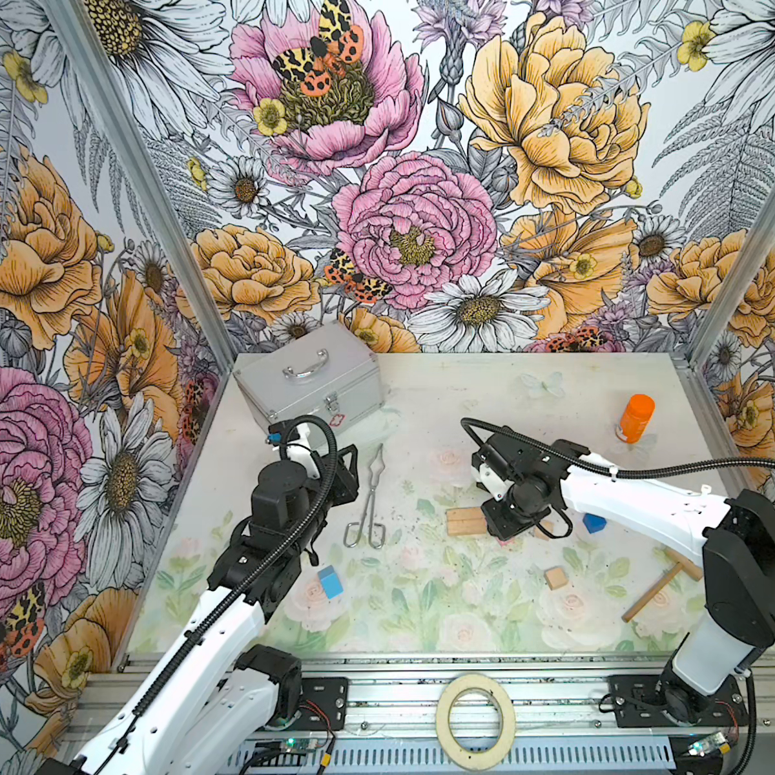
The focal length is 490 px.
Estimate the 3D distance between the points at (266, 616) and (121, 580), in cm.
47.8
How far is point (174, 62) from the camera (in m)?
0.778
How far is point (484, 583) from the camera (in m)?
0.875
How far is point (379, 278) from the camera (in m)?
1.087
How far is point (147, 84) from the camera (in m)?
0.799
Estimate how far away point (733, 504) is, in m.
0.493
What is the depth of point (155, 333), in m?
0.955
